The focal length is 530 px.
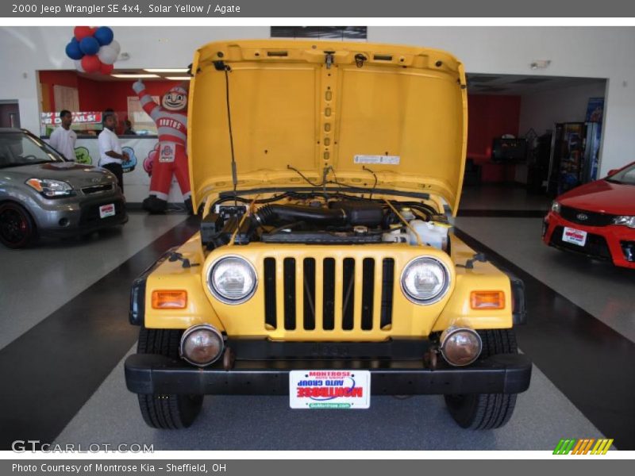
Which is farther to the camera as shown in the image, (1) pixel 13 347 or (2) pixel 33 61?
(2) pixel 33 61

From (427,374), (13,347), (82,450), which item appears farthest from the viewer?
(13,347)

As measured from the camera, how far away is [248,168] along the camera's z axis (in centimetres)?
385

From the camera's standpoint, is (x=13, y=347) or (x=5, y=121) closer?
(x=13, y=347)

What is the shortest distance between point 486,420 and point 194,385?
1488 mm

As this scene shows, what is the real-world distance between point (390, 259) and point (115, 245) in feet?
19.0

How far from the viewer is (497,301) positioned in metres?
2.48

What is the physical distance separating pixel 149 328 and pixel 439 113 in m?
2.36

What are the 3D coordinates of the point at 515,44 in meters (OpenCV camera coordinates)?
(3.96, -3.89, 10.62)

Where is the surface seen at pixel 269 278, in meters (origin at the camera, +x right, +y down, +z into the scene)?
(-0.22, 0.18, 2.44)

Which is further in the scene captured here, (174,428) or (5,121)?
(5,121)

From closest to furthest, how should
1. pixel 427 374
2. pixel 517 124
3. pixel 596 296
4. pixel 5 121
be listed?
pixel 427 374, pixel 596 296, pixel 5 121, pixel 517 124

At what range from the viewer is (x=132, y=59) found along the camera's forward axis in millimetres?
10148

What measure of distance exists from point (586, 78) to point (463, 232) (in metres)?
5.35

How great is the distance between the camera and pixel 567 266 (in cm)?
635

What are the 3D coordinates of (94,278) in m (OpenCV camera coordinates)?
(-2.39, 0.44, 5.69)

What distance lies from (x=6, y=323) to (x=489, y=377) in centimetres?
393

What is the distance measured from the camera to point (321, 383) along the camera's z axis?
7.48 feet

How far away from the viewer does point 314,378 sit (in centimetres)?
227

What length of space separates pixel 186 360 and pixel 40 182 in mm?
5477

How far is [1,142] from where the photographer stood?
7.32 metres

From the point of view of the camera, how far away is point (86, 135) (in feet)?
34.4

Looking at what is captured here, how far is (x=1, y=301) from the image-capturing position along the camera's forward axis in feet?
16.3
